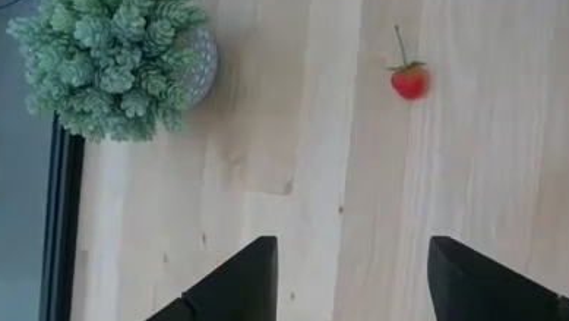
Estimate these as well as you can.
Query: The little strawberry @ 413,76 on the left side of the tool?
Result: No.
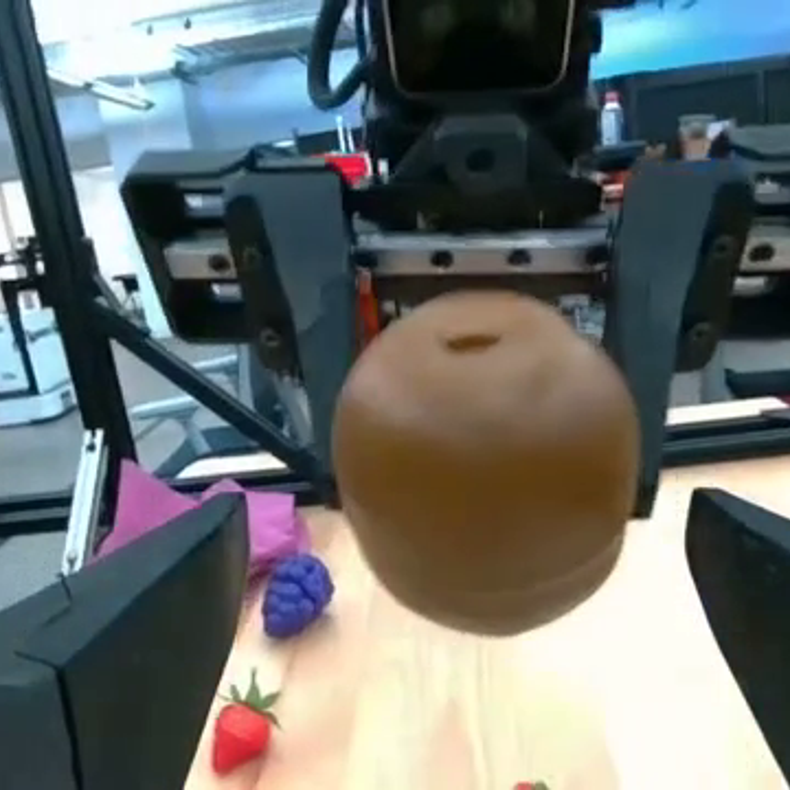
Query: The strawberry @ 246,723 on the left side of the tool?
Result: Yes.
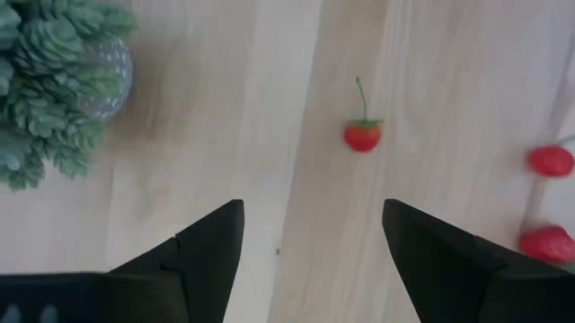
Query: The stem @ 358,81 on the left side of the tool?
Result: No.
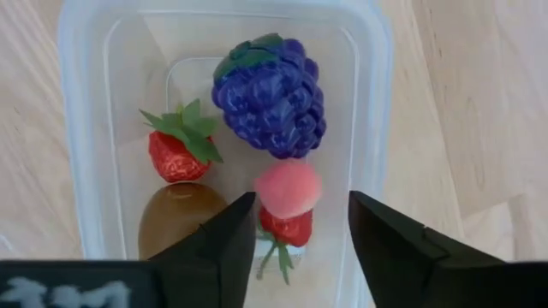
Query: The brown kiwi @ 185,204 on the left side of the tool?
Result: Yes.
